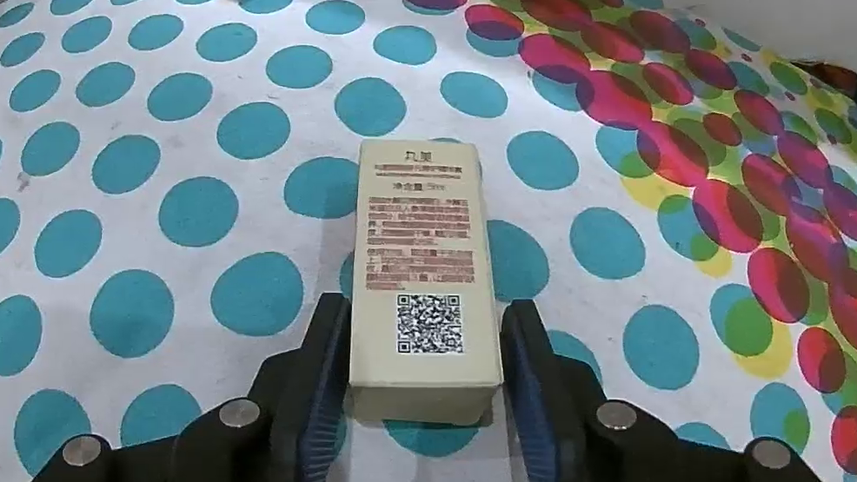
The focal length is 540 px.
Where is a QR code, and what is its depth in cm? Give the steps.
Position in the image: (429, 324)
Opposite edges: (395, 324), (461, 324)
Size in the image = 461 - 395 = 66 px
Physical size: about 1.3 cm
Distance from the camera = focal length * physical size / size in the image = 540 * 1.3 / 66 = 10.6 cm
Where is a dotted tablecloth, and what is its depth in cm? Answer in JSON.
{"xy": [81, 197], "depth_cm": 14.2}
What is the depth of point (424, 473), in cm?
10.7
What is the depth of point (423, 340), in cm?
10.0
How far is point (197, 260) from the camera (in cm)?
13.5
